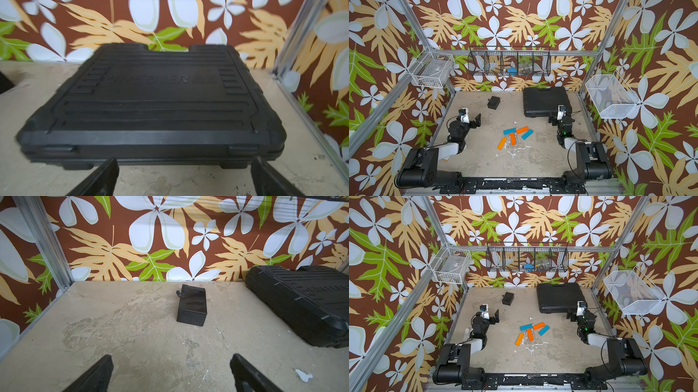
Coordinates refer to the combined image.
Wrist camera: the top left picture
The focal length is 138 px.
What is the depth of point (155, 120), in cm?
19.3
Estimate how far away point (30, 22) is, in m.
0.401
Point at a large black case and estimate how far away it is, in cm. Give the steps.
Location: (154, 104)
Endpoints: (41, 106), (269, 105)
Span in pixels = sqrt((269 - 41)^2 + (106 - 105)^2) = 228 px
True span: about 34.7 cm
Distance from the camera = focal length * true span / span in pixels = 138 * 34.7 / 228 = 21.0 cm
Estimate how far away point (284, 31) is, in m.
0.405
